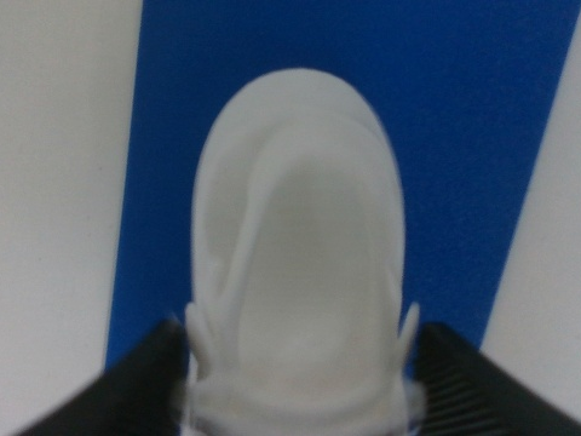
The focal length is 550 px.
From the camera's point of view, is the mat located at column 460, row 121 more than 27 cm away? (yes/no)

no

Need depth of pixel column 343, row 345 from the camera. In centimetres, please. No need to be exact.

14 cm

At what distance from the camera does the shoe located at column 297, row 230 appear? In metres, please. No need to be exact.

0.14 m

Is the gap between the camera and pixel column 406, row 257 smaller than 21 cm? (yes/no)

yes

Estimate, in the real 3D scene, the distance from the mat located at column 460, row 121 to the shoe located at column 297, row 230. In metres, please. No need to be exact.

0.05 m

